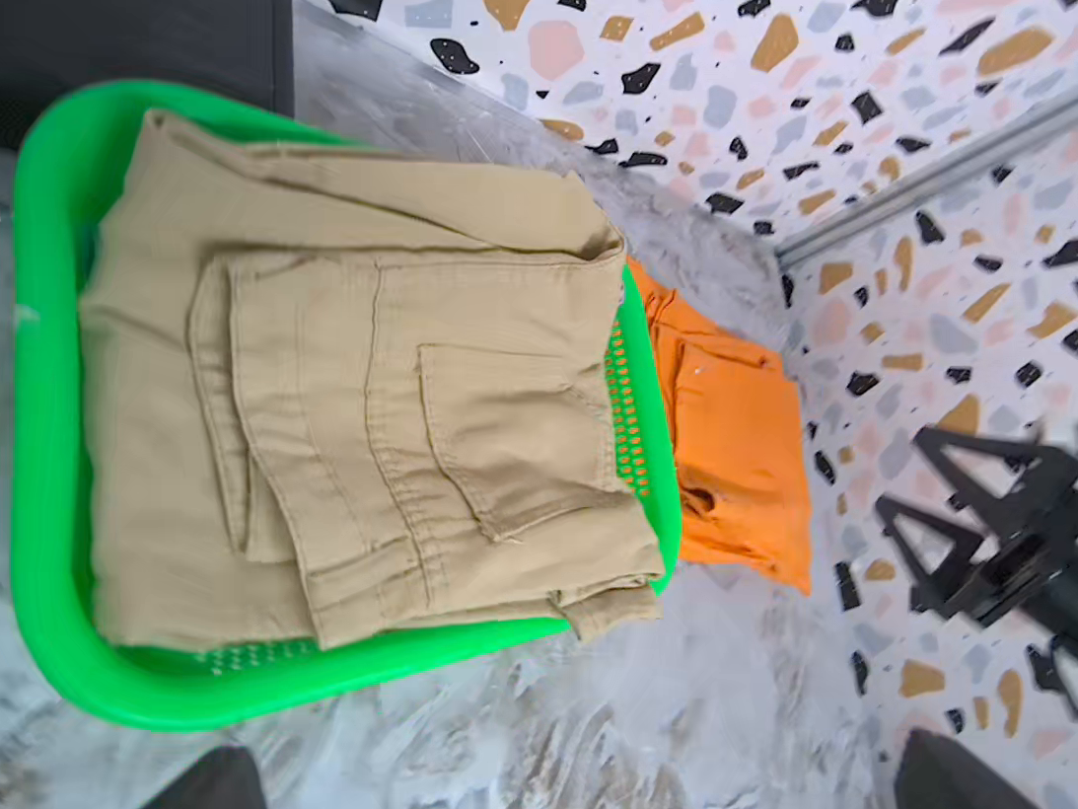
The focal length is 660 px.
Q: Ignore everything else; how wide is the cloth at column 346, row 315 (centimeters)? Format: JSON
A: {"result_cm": 29.8}
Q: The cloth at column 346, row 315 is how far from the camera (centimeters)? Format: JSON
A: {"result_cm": 33.8}
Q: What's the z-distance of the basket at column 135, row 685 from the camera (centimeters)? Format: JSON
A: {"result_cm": 24.2}
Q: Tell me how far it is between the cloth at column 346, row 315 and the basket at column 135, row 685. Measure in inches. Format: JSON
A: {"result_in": 6.8}
